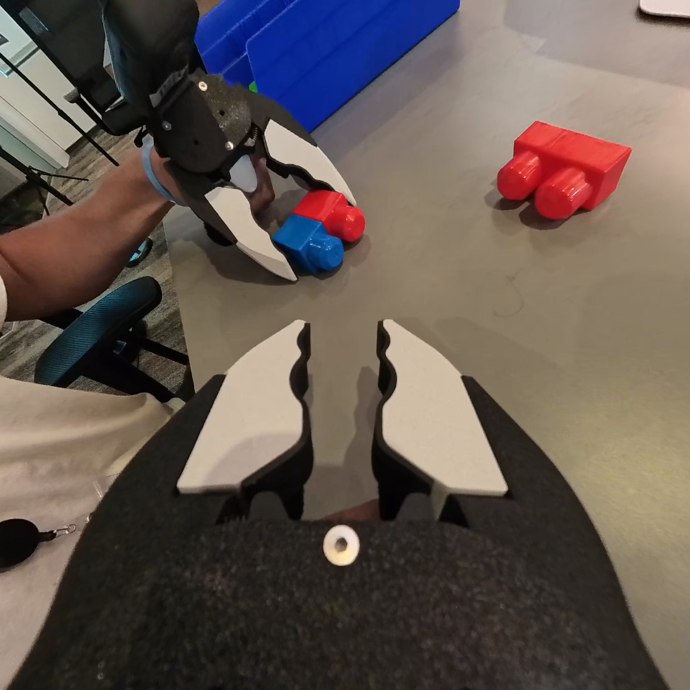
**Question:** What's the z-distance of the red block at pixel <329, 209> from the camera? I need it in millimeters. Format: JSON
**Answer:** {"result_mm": 236}

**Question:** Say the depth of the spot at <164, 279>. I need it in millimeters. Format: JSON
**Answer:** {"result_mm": 1716}

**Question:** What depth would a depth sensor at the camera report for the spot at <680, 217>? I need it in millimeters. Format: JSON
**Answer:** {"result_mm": 170}

